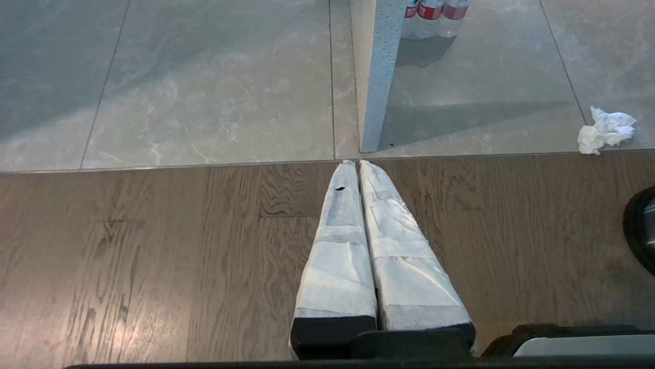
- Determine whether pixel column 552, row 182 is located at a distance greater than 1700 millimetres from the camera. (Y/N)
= N
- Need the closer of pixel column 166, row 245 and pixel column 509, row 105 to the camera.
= pixel column 166, row 245
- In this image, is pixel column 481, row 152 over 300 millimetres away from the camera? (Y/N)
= Y
